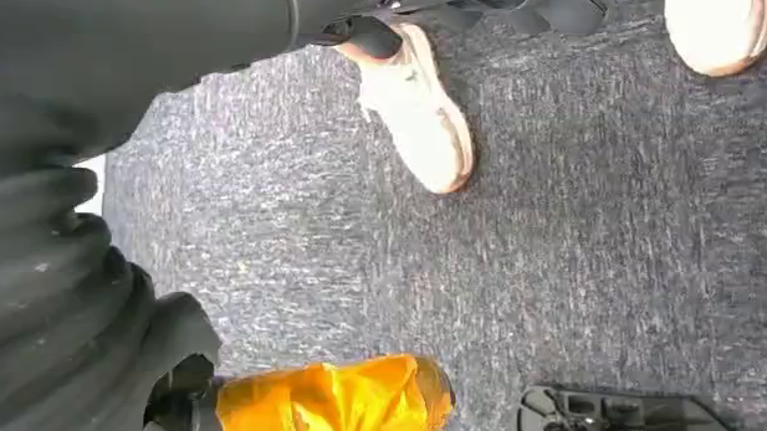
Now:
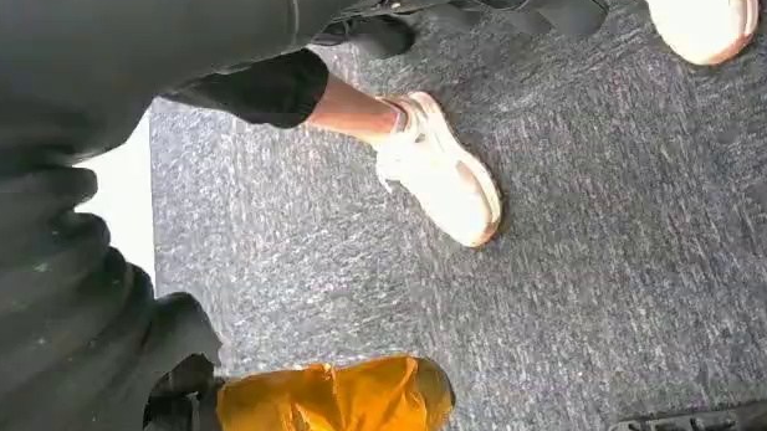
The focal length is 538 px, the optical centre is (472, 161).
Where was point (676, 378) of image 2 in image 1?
[598, 358]
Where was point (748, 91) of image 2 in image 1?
[738, 111]
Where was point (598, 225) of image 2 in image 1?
[560, 203]
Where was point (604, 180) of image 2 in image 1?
[577, 162]
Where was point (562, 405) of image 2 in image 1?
[488, 358]
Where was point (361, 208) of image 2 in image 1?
[330, 127]
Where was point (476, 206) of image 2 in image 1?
[451, 158]
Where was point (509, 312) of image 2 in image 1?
[456, 263]
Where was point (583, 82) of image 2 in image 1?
[580, 59]
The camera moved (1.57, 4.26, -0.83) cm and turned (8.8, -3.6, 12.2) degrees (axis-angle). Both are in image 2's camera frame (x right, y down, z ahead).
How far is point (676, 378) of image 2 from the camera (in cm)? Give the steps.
Match in image 1: (598, 358)
Lens distortion: small
Corrected for the turn = (598, 358) rotated by (-8.8, 3.6, -12.2) degrees = (696, 424)
Parallax in y = 424 - 378 = 46 px
Pixels from centre = 424 - 161 = 263 px
Depth = (focal length * move down - pixels from centre * move ahead) / parallax = (538 * 4.26 - 263 * (-0.83)) / 46 = (2291.88 - (-218.29)) / 46 = 2510.17 / 46 = 54.6 cm
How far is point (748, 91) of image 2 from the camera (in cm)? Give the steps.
Match in image 1: (738, 111)
Lens distortion: small
Corrected for the turn = (738, 111) rotated by (-8.8, 3.6, -12.2) degrees = (770, 133)
Parallax in y = 133 - 91 = 42 px
Pixels from centre = 133 - 161 = -28 px
Depth = (focal length * move down - pixels from centre * move ahead) / parallax = (538 * 4.26 - (-28) * (-0.83)) / 42 = (2291.88 - 23.24) / 42 = 2268.64 / 42 = 54.0 cm
